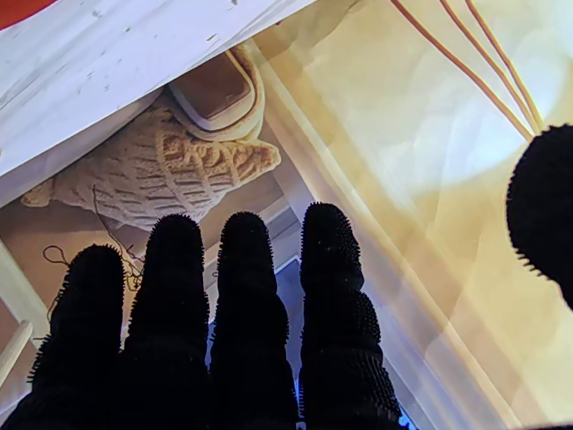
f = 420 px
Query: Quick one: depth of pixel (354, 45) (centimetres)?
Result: 64.2
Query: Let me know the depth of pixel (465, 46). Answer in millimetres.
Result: 700
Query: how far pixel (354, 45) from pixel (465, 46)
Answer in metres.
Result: 0.193
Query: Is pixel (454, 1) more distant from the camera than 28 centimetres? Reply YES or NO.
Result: YES
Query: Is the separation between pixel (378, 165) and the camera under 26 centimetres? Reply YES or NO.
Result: NO
